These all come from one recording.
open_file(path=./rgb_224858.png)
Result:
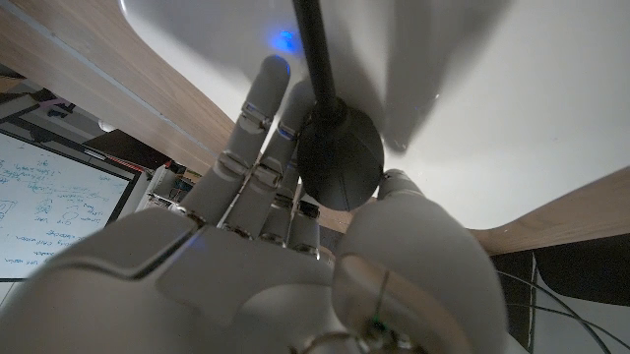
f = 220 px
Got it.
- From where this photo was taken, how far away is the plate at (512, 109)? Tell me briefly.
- The depth of the plate at (512, 109) is 0.093 meters.
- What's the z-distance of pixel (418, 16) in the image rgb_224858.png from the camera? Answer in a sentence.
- From the lens, pixel (418, 16) in the image rgb_224858.png is about 0.076 meters away.
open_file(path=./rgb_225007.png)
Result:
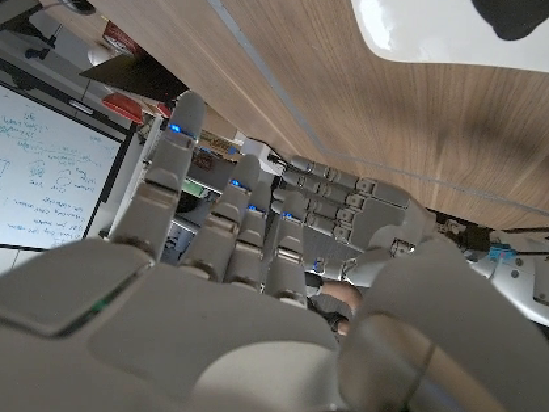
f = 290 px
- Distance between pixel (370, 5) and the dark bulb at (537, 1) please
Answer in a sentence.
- The estimated distance from the dark bulb at (537, 1) to pixel (370, 5) is 0.108 meters.
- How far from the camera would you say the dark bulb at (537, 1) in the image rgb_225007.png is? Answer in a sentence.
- Looking through the camera, the dark bulb at (537, 1) in the image rgb_225007.png is about 0.129 meters away.
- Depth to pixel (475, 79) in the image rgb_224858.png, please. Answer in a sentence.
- Pixel (475, 79) in the image rgb_224858.png is at a depth of 0.089 meters.
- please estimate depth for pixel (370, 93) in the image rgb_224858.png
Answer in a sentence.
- The camera is separated from pixel (370, 93) in the image rgb_224858.png by 0.114 meters.
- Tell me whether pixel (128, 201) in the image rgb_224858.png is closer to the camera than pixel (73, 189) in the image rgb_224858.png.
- no
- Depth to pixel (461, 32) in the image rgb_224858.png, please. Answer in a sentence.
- Pixel (461, 32) in the image rgb_224858.png has a depth from the camera of 0.076 meters.
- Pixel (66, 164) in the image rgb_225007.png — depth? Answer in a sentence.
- Measured from the camera, pixel (66, 164) in the image rgb_225007.png is 1.802 meters away.
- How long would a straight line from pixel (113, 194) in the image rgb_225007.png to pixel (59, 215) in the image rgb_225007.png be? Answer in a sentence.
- Pixel (59, 215) in the image rgb_225007.png lies at a distance from pixel (113, 194) in the image rgb_225007.png of about 0.327 meters.
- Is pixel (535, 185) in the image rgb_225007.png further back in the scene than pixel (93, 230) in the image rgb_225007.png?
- no
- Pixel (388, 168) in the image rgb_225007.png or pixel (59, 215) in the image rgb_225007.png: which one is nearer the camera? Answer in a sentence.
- Of pixel (388, 168) in the image rgb_225007.png and pixel (59, 215) in the image rgb_225007.png, the one in front from the camera's view is pixel (388, 168) in the image rgb_225007.png.
